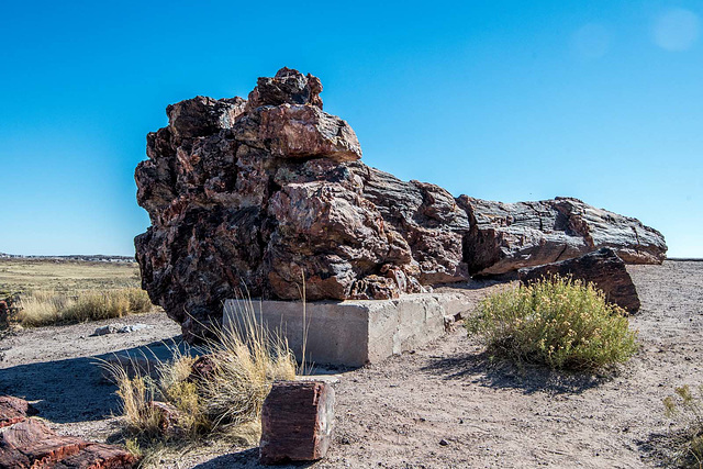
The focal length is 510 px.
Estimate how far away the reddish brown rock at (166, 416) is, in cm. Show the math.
Edge pixels: (157, 401), (175, 436)
Real size ≈ 30.9 cm
Apparent size = sqrt((175 - 157)^2 + (436 - 401)^2) = 39 px
Depth = focal length * real size / apparent size = 510 * 30.9 / 39 = 404.1 cm
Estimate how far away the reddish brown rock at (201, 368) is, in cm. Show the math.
Edge pixels: (190, 368), (215, 368)
Real size ≈ 22.4 cm
Apparent size = 215 - 190 = 25 px
Depth = focal length * real size / apparent size = 510 * 22.4 / 25 = 457.0 cm
